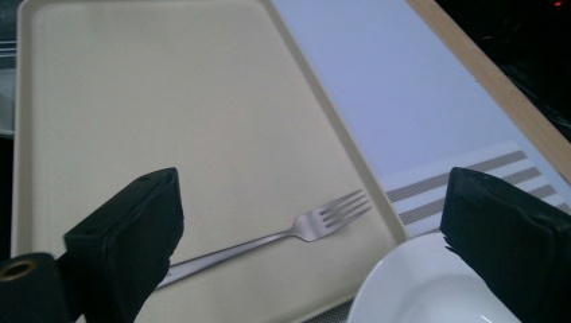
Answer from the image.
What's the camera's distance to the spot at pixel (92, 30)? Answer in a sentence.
Seen from the camera, the spot at pixel (92, 30) lies at a depth of 30.5 cm.
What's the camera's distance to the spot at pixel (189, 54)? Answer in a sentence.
Seen from the camera, the spot at pixel (189, 54) lies at a depth of 31.3 cm.
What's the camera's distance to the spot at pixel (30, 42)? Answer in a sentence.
Seen from the camera, the spot at pixel (30, 42) lies at a depth of 27.8 cm.
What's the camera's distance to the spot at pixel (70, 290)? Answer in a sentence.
Seen from the camera, the spot at pixel (70, 290) lies at a depth of 5.9 cm.
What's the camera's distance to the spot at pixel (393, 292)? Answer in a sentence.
Seen from the camera, the spot at pixel (393, 292) lies at a depth of 19.5 cm.
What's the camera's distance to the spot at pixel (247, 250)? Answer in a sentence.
Seen from the camera, the spot at pixel (247, 250) lies at a depth of 21.8 cm.
